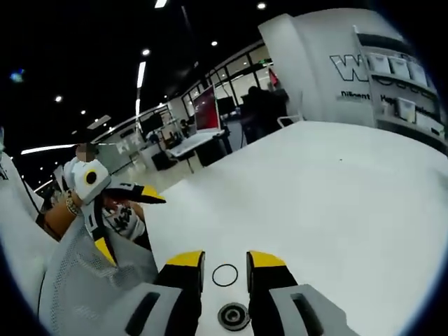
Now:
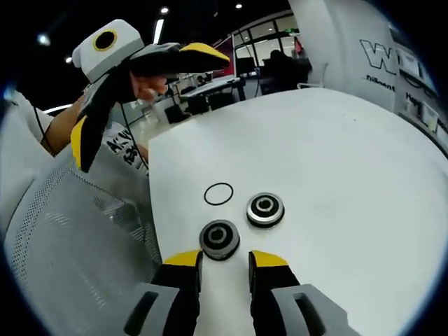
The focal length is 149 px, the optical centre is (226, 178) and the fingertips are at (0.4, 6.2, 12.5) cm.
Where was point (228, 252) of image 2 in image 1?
[241, 326]
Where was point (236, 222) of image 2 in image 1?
[245, 302]
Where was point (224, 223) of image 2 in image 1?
[236, 306]
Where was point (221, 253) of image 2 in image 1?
[237, 328]
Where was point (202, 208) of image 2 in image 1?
[213, 289]
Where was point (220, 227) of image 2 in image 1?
[234, 309]
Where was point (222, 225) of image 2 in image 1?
[235, 307]
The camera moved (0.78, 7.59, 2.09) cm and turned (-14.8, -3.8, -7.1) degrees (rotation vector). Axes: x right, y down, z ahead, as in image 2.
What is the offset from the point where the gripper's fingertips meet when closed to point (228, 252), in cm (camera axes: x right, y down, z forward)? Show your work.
Match in image 1: (241, 326)
Lens distortion: too large to triangulate
Depth ≈ 13.1 cm
Right of the camera ≈ 0.2 cm
Down from the camera ≈ 7.1 cm
Offset = (right, down, depth) − fingertips = (0.2, 7.1, 13.1) − (0.4, 6.2, 12.5) = (-0.2, 0.9, 0.6) cm
Between the fingers? maybe
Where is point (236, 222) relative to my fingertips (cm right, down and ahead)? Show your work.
Match in image 1: (245, 302)
Lens distortion: too large to triangulate
Depth ≈ 17.2 cm
Right of the camera ≈ 1.3 cm
Down from the camera ≈ 5.3 cm
Offset = (right, down, depth) − fingertips = (1.3, 5.3, 17.2) − (0.4, 6.2, 12.5) = (0.9, -0.9, 4.7) cm
Between the fingers? no
